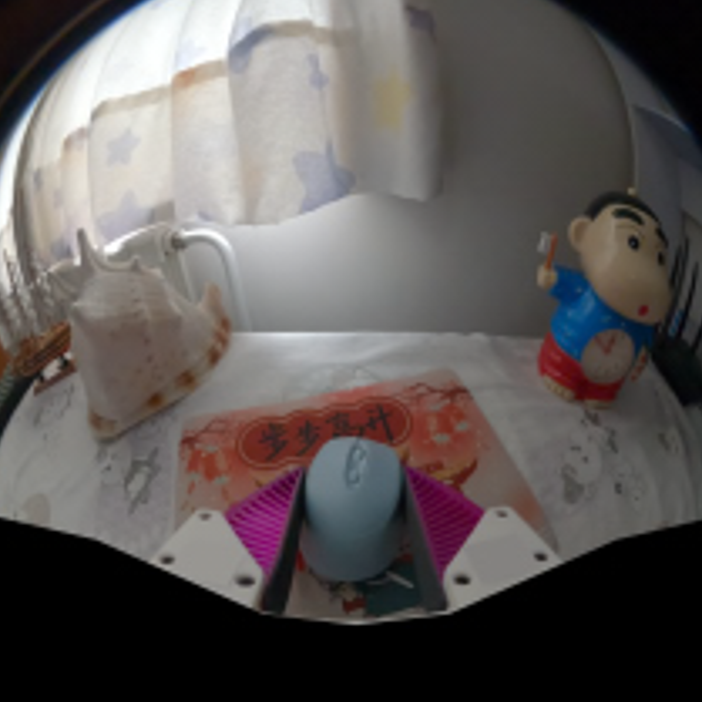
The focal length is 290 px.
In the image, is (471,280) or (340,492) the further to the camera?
(471,280)

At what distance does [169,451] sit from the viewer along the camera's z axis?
206 millimetres

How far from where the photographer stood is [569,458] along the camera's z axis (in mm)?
188

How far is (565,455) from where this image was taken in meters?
0.191

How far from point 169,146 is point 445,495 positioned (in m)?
0.654

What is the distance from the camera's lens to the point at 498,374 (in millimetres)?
272

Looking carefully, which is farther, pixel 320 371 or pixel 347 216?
pixel 347 216

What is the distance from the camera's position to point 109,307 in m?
0.179

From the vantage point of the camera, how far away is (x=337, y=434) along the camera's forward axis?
226 mm

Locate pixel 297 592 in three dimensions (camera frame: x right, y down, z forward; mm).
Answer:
(-34, 146, 129)

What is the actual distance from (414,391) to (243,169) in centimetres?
35.3

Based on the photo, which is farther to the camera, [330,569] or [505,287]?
[505,287]

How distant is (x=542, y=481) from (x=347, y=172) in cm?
46.1

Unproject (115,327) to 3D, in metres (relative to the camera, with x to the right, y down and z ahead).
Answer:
(-0.195, -0.021, 0.183)

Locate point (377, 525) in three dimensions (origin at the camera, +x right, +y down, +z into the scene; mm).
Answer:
(12, 79, 115)

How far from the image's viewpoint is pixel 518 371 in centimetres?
27.5

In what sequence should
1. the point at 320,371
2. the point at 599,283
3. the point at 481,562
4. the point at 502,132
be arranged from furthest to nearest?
the point at 502,132 → the point at 320,371 → the point at 599,283 → the point at 481,562

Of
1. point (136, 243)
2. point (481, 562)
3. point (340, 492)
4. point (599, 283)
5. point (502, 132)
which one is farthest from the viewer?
point (136, 243)

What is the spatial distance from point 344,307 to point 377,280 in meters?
0.086

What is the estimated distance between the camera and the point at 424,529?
91 mm

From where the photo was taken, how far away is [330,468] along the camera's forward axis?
0.438 ft

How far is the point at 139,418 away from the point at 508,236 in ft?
1.938

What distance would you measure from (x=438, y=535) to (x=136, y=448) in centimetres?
25.8
